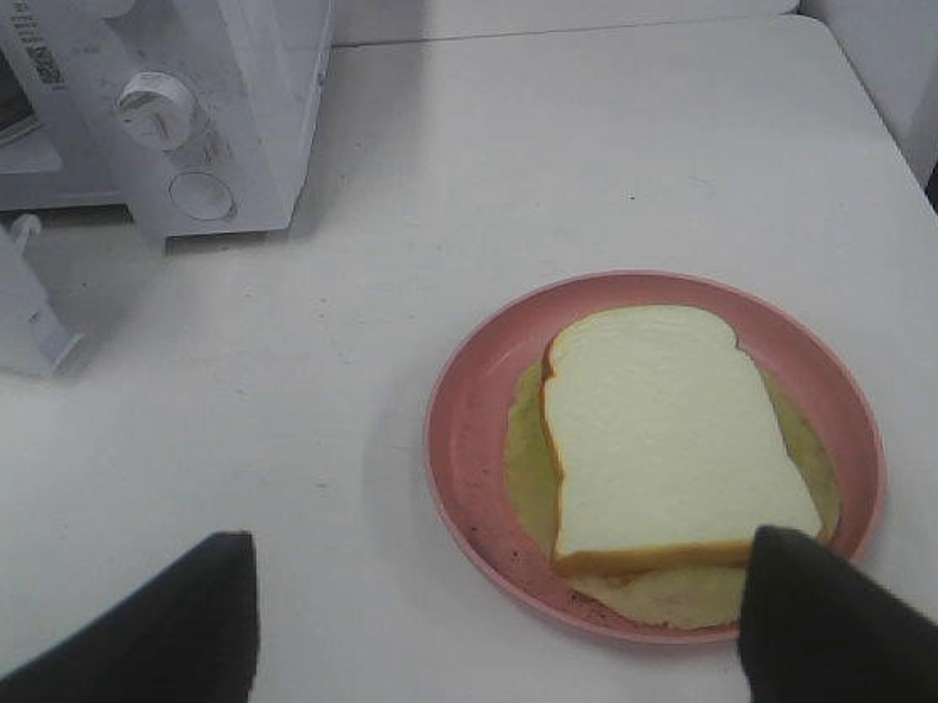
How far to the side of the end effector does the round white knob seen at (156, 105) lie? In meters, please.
Left 0.17 meters
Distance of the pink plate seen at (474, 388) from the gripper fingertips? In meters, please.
0.32 meters
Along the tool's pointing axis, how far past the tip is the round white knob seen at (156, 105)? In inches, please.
14 inches
